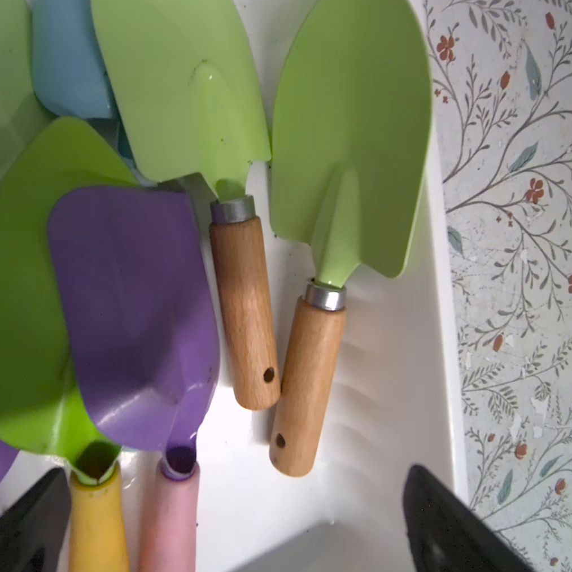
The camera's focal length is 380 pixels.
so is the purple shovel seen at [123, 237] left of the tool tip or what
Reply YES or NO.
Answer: YES.
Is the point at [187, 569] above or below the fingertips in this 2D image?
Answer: Below.
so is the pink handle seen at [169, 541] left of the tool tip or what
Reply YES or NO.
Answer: YES.
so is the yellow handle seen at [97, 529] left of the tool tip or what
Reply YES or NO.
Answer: YES.
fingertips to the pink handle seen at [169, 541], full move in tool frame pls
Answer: Left: 0.024 m; down: 0.060 m; forward: 0.022 m.
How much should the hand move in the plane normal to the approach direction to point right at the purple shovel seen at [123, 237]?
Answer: Left: 0.035 m; up: 0.042 m.
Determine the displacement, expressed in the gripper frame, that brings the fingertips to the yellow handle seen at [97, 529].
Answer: Left: 0.047 m; down: 0.044 m; forward: 0.016 m.
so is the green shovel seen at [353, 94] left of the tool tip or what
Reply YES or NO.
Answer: NO.
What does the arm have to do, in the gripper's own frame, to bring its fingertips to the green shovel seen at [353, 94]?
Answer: Right: 0.043 m; up: 0.079 m; forward: 0.088 m.
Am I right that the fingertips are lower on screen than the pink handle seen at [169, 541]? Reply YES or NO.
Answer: NO.
